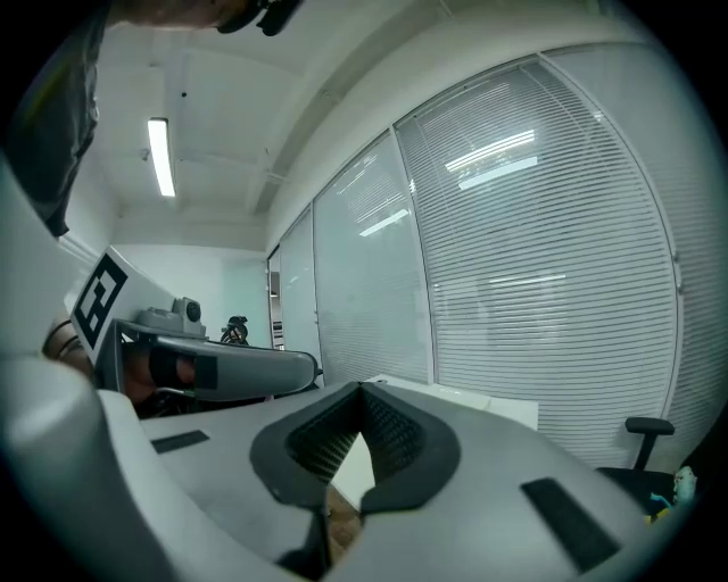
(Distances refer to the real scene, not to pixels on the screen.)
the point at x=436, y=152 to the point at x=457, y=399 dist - 1159 millimetres
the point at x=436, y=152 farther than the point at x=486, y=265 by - 121 millimetres
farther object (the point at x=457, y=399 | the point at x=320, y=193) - the point at x=320, y=193
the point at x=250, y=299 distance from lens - 2767 millimetres
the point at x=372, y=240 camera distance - 1055 millimetres
